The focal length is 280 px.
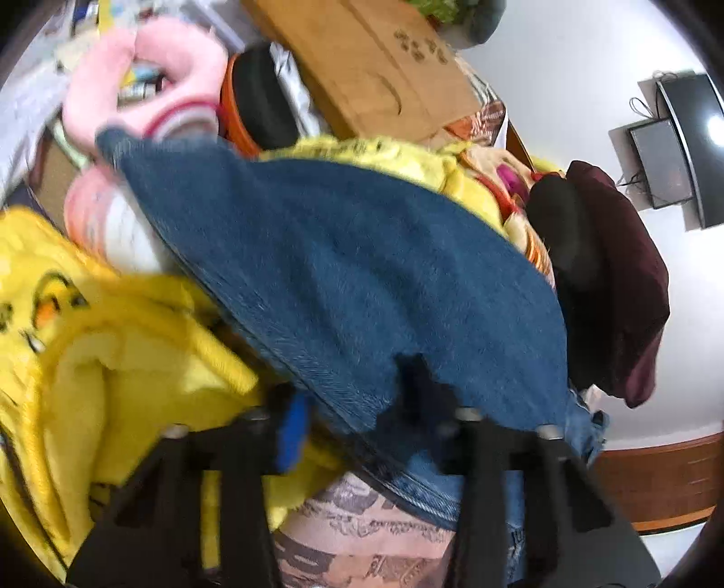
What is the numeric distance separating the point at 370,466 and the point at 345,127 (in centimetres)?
27.6

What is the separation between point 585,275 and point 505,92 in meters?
1.365

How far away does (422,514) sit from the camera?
87 mm

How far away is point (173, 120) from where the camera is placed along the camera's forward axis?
6.01 inches

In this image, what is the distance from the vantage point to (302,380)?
9.8cm

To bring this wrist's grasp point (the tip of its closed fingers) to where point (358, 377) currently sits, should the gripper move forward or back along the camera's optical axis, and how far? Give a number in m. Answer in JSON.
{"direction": "back", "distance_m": 0.024}

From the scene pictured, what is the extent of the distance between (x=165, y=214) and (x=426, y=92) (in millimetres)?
392

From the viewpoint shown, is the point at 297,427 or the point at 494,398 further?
the point at 494,398

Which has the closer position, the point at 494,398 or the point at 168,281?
the point at 168,281

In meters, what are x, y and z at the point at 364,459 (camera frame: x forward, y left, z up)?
(0.094, -0.001, -0.065)

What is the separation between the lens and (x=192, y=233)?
0.106 m

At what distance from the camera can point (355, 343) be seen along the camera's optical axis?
11.2 cm

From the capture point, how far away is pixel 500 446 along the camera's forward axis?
0.062 metres

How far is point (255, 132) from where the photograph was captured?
21.4 cm

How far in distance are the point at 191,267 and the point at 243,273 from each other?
24 mm

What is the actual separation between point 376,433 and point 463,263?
0.094m

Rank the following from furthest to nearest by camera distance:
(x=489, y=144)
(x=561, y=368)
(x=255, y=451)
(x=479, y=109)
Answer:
(x=489, y=144) → (x=479, y=109) → (x=561, y=368) → (x=255, y=451)

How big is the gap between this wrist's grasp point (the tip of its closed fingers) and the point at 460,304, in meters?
0.057

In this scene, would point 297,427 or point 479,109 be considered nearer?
point 297,427

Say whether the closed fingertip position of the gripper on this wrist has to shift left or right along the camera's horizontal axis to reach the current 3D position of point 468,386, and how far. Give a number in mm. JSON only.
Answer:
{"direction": "right", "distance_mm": 54}

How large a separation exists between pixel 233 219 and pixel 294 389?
80 millimetres

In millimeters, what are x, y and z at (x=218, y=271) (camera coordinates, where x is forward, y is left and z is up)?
(104, 59, 9)

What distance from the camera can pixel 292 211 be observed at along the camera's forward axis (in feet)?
0.412

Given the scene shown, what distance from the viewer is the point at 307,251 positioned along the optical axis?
0.118m

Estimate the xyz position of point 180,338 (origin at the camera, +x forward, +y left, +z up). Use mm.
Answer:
(99, 77, -20)

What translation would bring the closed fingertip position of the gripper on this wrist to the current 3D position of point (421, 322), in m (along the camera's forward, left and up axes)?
(-0.002, -0.028, 0.021)

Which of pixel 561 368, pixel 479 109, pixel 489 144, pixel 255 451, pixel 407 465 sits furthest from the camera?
pixel 489 144
